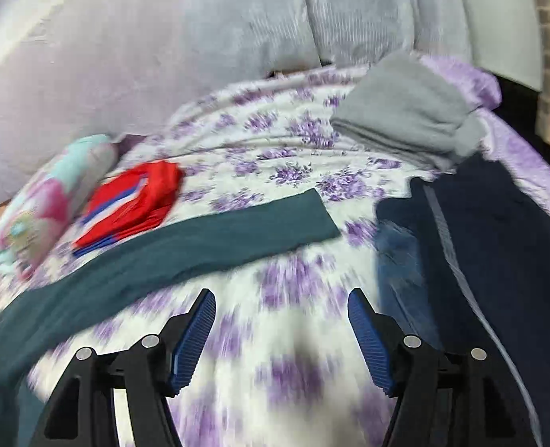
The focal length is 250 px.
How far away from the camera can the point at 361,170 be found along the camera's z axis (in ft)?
1.137

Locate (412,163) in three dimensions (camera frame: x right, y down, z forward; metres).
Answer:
(0.217, -0.096, 0.337)

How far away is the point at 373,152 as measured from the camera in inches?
14.55

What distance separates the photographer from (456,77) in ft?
1.056

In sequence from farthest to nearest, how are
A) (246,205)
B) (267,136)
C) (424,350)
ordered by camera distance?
(267,136) → (246,205) → (424,350)

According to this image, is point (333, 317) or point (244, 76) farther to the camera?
point (244, 76)

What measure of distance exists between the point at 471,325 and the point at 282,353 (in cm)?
14.4

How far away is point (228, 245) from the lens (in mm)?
279

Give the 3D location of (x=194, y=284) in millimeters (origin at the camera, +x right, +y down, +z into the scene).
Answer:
(-87, 65, 249)

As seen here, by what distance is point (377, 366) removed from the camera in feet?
0.228

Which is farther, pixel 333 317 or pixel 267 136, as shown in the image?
pixel 267 136

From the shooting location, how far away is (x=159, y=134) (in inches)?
21.16

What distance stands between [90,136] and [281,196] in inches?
24.44

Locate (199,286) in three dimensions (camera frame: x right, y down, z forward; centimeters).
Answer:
(-7.9, 6.6, 24.5)

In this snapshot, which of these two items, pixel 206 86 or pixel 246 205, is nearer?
pixel 246 205

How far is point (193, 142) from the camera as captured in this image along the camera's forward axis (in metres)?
0.470

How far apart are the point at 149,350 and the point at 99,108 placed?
742mm

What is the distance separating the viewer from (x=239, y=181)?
38.6 cm

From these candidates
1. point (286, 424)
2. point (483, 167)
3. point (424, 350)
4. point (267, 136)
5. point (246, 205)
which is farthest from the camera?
point (267, 136)

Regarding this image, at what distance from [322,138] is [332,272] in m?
0.272

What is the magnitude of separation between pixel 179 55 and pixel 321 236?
521mm

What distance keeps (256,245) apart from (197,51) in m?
0.468

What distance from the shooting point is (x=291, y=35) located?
39.8 centimetres
